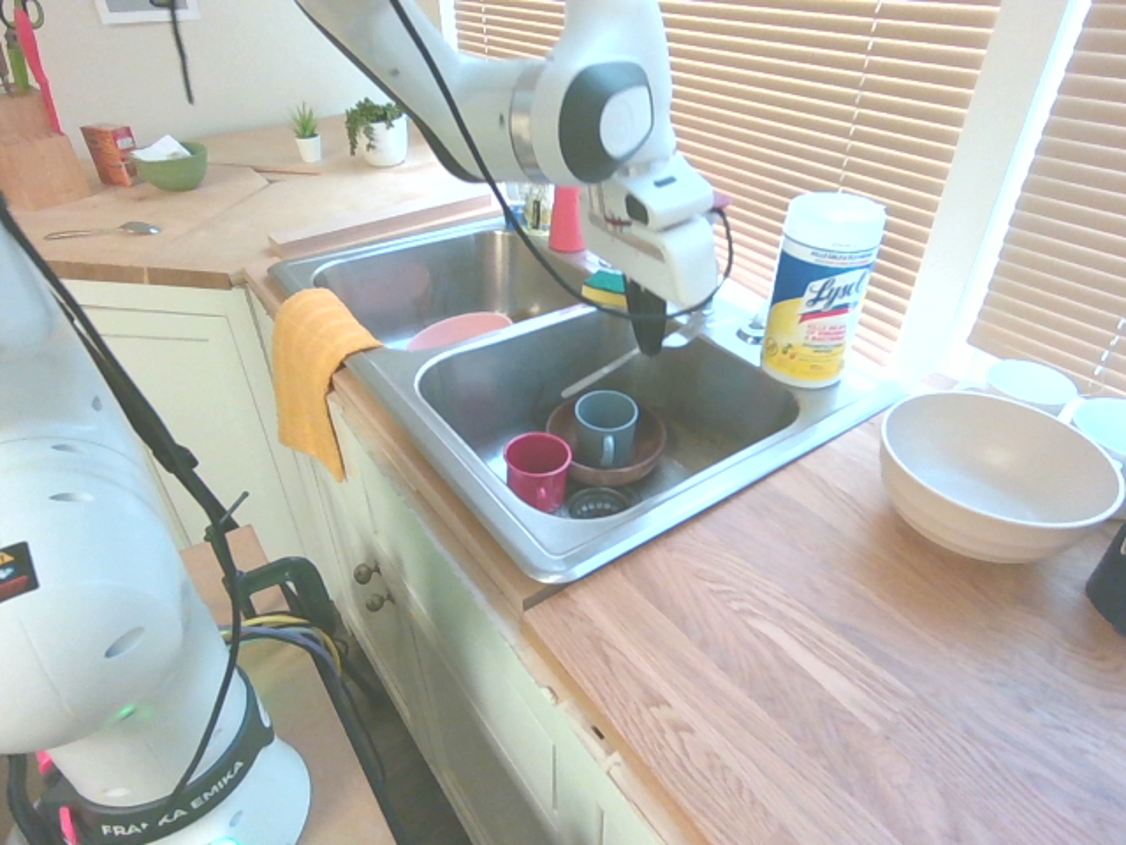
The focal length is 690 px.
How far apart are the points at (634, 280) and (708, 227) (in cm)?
12.3
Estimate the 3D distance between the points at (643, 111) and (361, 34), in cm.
21.2
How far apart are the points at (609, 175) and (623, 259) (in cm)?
16.6
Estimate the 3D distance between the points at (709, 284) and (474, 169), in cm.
22.9
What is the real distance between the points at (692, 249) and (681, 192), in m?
0.048
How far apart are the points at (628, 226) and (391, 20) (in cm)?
27.0
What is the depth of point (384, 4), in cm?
37.4
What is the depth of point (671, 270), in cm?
60.9
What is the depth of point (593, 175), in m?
0.523
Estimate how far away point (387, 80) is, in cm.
49.5
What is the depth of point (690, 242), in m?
0.596
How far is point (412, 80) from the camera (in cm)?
50.1
